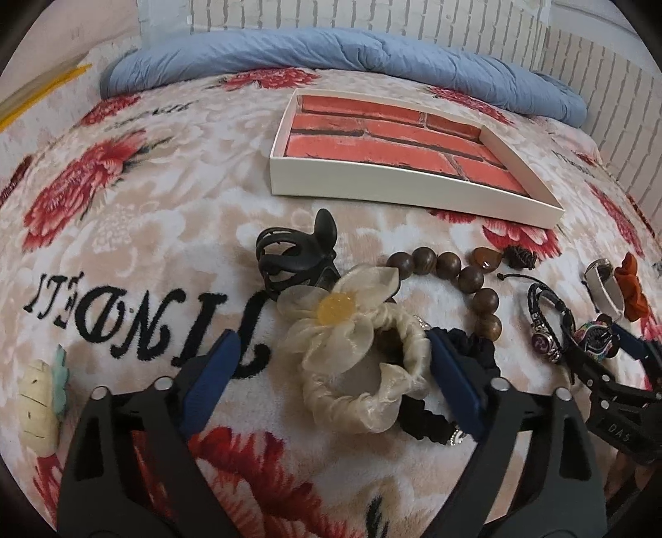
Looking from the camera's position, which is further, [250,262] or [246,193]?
[246,193]

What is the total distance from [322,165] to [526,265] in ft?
0.61

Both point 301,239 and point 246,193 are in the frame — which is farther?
point 246,193

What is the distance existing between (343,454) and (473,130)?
48.3 cm

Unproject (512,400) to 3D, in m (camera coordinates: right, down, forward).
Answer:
(0.057, 0.043, 0.056)

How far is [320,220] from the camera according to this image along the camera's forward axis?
0.473ft

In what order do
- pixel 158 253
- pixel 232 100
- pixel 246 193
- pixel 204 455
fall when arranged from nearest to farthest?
1. pixel 204 455
2. pixel 158 253
3. pixel 246 193
4. pixel 232 100

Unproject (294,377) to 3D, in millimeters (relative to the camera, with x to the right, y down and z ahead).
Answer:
(-18, 57, 119)

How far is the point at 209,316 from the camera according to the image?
13.5cm

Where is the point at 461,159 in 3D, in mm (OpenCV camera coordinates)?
(175, -140, 291)

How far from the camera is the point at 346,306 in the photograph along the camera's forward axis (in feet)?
0.36

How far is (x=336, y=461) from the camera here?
0.304ft

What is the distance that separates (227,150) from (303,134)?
0.09m

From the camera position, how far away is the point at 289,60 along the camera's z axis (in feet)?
1.87

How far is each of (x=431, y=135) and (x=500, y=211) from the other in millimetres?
182

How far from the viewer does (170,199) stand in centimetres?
19.4

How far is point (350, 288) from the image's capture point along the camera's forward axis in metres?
0.12

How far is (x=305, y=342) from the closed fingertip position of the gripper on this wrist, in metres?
0.03

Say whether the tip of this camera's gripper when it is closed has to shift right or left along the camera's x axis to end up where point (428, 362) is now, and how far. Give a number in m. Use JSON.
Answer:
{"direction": "right", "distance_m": 0.042}

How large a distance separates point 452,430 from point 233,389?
11.1 cm

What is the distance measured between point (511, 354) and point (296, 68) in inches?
32.08

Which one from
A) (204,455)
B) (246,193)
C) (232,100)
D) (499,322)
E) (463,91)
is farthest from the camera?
(463,91)

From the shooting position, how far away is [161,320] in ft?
0.42

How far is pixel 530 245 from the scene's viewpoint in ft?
0.68

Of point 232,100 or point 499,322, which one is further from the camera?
point 232,100

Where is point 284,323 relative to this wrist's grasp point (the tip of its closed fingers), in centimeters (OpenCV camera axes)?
(-2.6, -0.1, 0.9)

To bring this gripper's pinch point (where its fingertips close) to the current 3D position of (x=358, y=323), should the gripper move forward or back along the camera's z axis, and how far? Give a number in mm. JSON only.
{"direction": "back", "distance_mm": 26}
